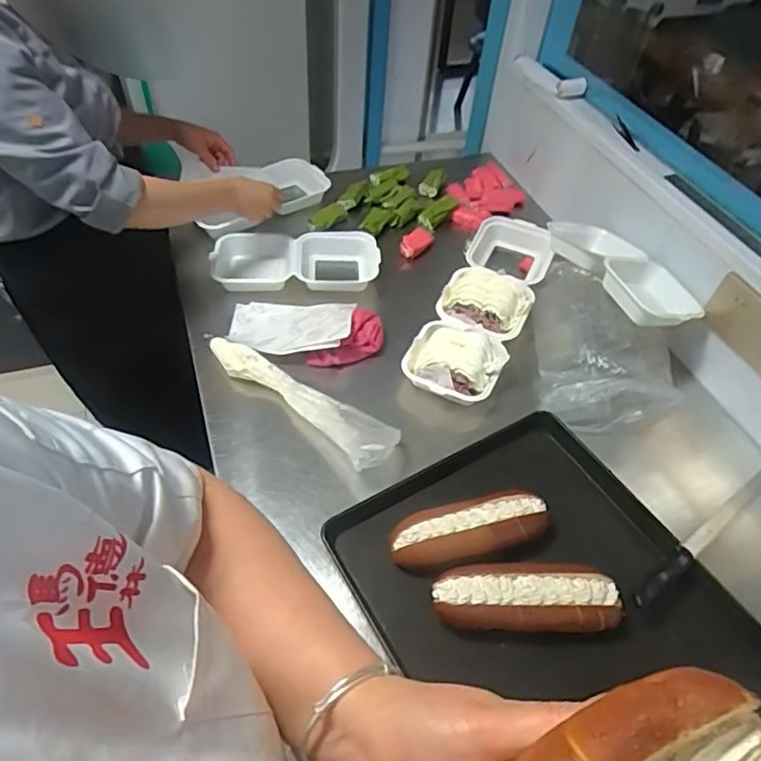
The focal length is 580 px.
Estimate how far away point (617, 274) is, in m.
0.917
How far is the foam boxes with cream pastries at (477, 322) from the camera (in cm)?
97.6
